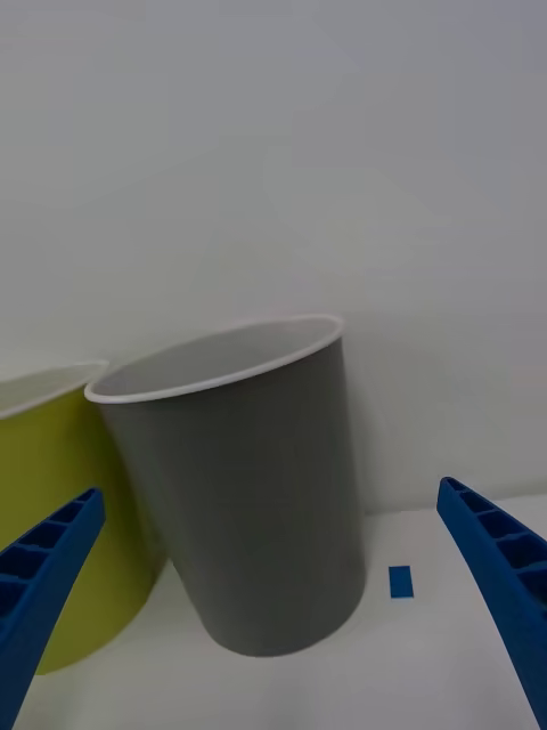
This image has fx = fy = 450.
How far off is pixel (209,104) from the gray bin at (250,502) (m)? 0.344 m
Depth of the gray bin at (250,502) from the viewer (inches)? 11.8 in
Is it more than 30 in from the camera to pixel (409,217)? No
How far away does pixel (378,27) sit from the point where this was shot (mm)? 361 mm
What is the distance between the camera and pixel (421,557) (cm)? 40.7 cm
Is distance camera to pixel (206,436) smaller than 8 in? No
